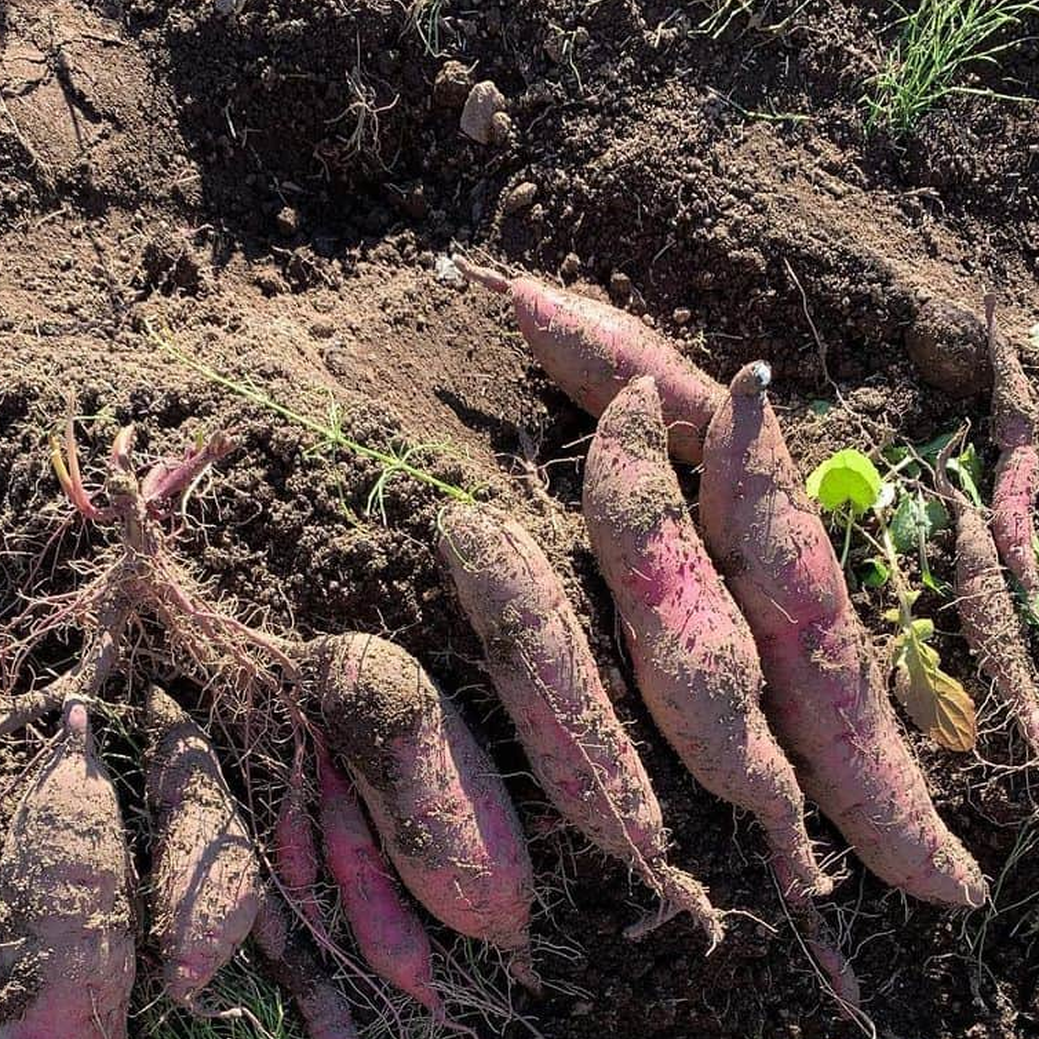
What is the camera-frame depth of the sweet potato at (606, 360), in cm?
105.5
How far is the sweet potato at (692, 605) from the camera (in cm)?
103.6
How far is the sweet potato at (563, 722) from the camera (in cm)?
102.7
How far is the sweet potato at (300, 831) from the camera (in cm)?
104.5
